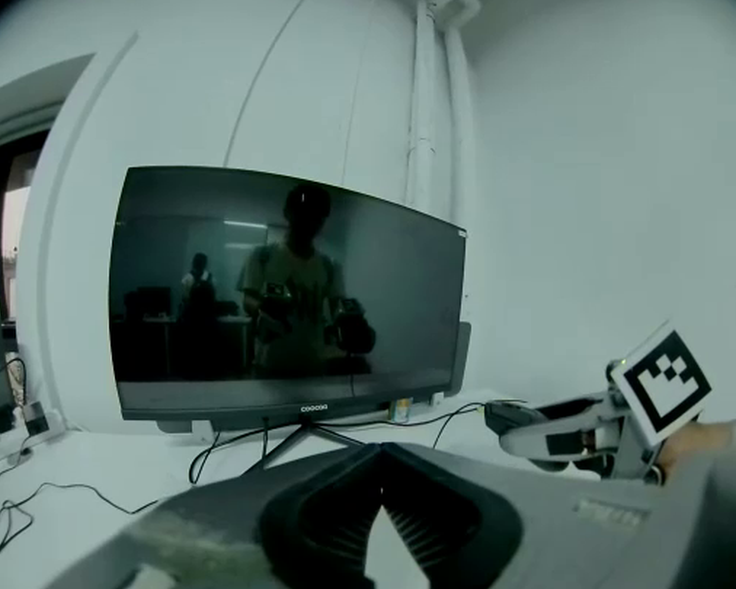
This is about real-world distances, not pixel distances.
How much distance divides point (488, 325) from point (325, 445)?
0.730m

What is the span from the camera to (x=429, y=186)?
0.599m

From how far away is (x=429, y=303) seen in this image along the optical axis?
1.365 feet

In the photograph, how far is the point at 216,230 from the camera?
26.5 centimetres

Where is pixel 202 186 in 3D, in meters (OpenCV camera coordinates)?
(-0.226, -0.156, 0.256)

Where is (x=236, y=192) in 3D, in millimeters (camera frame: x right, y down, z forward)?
(-182, -147, 276)

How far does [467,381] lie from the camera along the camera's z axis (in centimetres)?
79.2

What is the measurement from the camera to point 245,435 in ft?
1.061

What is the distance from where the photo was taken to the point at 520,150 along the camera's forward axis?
71.7cm

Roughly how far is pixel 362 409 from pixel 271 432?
0.220 meters

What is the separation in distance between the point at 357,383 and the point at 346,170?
0.560 metres

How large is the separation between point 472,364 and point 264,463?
80.5 centimetres

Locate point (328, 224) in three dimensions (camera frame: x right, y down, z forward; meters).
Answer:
(-0.061, -0.107, 0.332)

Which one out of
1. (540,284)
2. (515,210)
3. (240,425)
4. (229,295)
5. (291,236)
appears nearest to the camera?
(229,295)

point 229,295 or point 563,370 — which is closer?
point 229,295

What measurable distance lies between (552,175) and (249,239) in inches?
37.24

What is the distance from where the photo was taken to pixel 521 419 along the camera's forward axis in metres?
0.165

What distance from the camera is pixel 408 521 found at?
6.4 cm

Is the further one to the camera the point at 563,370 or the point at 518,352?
the point at 518,352

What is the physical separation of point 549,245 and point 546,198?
17.5 centimetres

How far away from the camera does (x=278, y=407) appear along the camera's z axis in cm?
29.4

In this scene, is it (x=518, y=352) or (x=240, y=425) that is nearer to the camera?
(x=240, y=425)

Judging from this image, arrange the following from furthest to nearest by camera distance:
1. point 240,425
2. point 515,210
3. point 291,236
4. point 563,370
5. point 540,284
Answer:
point 515,210
point 540,284
point 563,370
point 240,425
point 291,236
